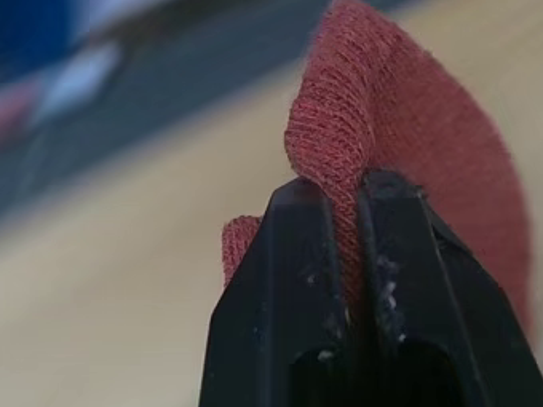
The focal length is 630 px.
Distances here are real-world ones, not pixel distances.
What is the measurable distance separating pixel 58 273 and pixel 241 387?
12.6 centimetres

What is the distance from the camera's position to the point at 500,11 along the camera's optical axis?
0.208m

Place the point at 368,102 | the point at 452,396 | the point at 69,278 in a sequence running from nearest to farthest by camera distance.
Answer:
the point at 452,396 < the point at 368,102 < the point at 69,278

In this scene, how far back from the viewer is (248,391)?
62 millimetres

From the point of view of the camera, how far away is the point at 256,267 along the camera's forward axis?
0.076m

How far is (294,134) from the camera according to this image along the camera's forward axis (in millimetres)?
98

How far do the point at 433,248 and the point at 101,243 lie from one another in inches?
4.94

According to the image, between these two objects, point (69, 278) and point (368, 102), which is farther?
point (69, 278)

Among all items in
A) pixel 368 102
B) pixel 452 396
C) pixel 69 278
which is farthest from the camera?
pixel 69 278

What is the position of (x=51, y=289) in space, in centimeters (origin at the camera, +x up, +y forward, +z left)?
(-2.3, 17.4, 6.0)

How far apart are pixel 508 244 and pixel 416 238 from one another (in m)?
0.067

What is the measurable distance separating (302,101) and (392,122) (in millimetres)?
22

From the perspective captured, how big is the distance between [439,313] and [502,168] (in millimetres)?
76

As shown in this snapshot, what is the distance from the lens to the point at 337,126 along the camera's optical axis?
9.7 centimetres

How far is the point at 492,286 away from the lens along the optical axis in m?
0.072

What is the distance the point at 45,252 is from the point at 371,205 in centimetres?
12.6

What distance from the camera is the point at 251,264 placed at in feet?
0.253

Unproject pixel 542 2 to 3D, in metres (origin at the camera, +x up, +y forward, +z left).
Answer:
(0.069, 0.208, -0.094)

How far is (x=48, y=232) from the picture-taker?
18.4cm

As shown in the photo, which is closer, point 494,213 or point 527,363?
point 527,363

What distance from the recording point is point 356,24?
111mm

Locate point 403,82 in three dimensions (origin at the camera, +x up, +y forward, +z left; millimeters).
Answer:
(23, 116, -25)
